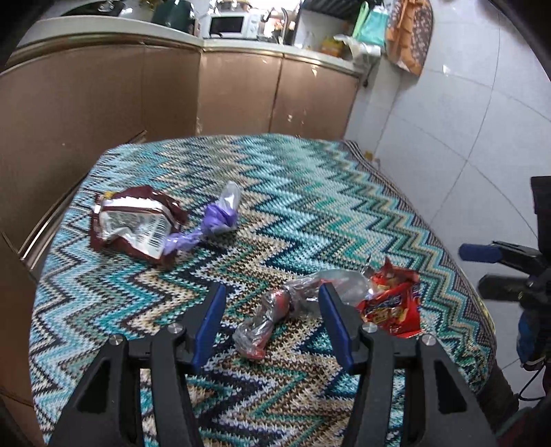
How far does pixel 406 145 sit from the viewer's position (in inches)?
30.56

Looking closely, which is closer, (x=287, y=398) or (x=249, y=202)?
(x=287, y=398)

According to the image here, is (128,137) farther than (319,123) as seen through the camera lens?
No

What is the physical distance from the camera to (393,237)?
0.270 metres

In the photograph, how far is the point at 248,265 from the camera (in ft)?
0.646

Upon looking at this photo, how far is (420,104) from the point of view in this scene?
635 millimetres

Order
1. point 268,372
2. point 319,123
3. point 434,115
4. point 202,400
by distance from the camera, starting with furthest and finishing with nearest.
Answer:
point 319,123
point 434,115
point 268,372
point 202,400

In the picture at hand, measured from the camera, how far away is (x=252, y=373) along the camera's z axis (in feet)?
0.412

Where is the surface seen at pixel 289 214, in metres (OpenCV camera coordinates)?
(0.021, -0.021, 0.264)

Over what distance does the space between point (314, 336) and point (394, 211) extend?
26.9 centimetres

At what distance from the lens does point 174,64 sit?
1.932 ft

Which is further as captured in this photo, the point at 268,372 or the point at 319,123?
the point at 319,123

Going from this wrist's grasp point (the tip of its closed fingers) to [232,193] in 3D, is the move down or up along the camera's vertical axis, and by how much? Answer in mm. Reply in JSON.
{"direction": "up", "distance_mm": 78}

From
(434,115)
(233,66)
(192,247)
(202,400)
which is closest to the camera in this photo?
(202,400)

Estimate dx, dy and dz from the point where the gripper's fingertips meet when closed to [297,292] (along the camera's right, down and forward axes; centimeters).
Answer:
(1.9, 1.1, 2.2)

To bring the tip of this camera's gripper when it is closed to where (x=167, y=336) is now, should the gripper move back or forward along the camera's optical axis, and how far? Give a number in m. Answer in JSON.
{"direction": "back", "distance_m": 0.062}

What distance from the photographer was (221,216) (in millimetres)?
197

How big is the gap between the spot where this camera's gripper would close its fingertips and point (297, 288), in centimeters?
3.1

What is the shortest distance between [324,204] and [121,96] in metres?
0.584

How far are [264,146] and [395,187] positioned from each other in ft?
0.952

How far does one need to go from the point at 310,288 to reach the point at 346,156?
1.316 ft

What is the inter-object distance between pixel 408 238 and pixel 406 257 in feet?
0.159

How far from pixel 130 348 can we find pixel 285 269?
6.16 inches

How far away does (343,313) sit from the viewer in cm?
8.9

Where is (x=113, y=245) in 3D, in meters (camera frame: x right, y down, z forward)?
(-0.162, 0.015, 0.170)

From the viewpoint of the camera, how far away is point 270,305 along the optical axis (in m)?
0.150

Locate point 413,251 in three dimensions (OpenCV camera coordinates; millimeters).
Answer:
(202, 29, 254)
